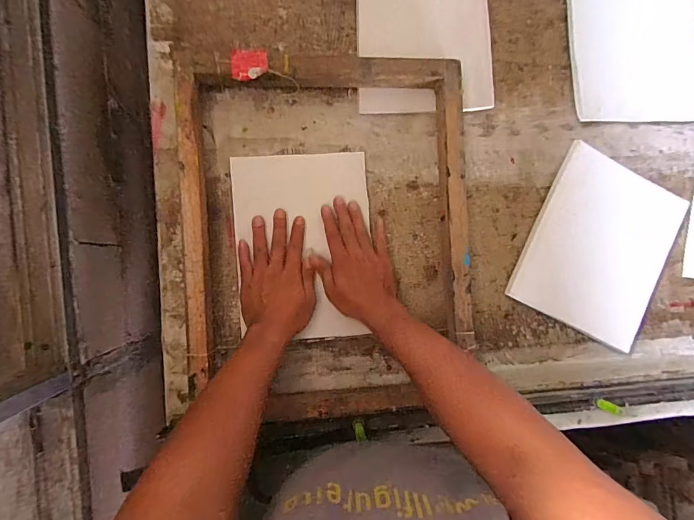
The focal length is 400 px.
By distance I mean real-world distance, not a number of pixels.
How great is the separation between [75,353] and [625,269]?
3.177 feet

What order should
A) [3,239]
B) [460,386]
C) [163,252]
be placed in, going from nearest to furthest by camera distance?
[460,386] → [163,252] → [3,239]

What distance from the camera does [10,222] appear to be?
0.702 meters

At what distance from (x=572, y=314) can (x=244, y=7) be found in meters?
0.689

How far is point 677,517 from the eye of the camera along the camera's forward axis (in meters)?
1.049

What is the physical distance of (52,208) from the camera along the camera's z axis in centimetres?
72.0

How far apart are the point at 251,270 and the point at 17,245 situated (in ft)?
1.526

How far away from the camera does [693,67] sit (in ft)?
2.148

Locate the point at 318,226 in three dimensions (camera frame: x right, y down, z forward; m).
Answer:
(-0.041, -0.050, 0.588)

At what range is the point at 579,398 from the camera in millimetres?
616

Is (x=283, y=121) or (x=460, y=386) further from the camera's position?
(x=283, y=121)

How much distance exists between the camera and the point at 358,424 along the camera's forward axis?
558mm

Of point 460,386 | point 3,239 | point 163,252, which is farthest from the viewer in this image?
point 3,239

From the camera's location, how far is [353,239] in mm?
585

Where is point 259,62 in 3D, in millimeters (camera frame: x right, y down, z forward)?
(-118, -267, 543)

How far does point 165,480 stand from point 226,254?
0.325m

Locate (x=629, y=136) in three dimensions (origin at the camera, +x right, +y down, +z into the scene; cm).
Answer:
(46.0, -20.1, 64.7)

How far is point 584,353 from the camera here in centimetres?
63.6

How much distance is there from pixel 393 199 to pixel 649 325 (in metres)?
0.465

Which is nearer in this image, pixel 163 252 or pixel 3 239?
pixel 163 252

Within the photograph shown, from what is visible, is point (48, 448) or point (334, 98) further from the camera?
point (48, 448)

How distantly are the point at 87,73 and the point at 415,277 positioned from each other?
821 mm

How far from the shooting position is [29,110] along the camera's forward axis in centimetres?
71.7
